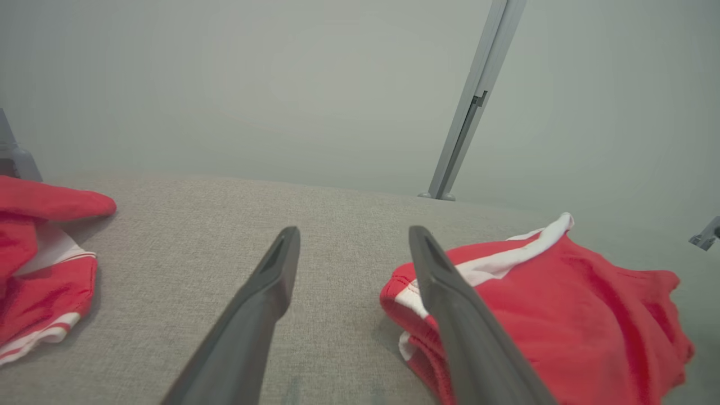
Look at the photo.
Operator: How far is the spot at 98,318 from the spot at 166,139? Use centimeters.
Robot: 55.0
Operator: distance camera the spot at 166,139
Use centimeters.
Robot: 59.3
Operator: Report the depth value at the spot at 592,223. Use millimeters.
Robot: 460
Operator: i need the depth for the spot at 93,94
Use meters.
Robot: 0.530
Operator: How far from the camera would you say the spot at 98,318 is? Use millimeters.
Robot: 167
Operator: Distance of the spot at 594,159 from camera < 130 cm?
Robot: yes
